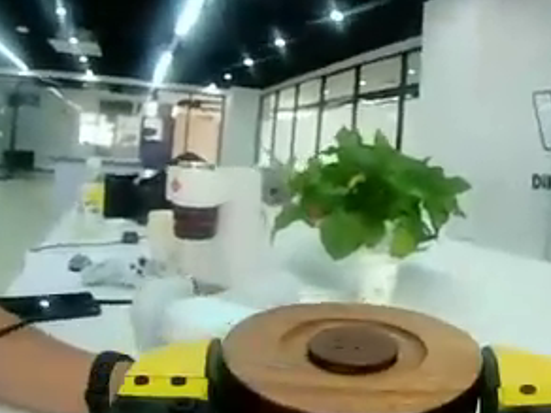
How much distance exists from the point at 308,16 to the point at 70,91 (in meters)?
3.930

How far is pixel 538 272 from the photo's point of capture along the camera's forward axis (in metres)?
0.795

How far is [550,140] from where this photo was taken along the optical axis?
2271mm

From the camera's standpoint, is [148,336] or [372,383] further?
[148,336]

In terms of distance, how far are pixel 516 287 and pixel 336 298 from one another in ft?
1.239

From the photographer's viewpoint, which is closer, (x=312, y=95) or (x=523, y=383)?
(x=523, y=383)

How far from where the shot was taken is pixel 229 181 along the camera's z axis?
614 mm

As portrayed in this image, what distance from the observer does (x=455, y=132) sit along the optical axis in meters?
2.905

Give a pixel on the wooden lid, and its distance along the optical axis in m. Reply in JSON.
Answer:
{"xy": [351, 385], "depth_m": 0.089}

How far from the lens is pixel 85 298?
0.537 m

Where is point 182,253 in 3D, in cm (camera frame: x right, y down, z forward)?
(-15.0, 7.6, 62.4)

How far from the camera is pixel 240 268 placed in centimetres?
64.9

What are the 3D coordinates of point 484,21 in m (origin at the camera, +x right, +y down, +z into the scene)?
(1.588, -1.443, 2.575)

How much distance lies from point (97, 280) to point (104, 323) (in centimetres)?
16.0

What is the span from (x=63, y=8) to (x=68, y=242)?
14.820 ft

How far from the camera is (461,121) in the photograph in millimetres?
2851

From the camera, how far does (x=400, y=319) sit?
0.396 ft

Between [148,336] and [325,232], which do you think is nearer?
[148,336]
